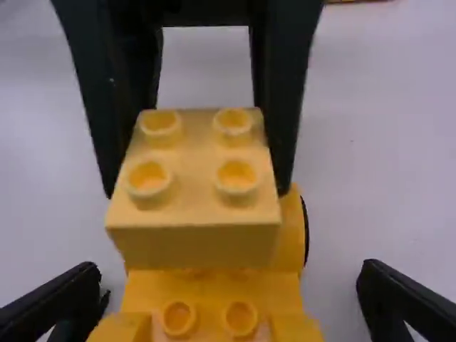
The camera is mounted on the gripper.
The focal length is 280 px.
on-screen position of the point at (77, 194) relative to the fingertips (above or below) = above
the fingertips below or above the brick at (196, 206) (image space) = below
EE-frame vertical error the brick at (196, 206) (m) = up 0.04
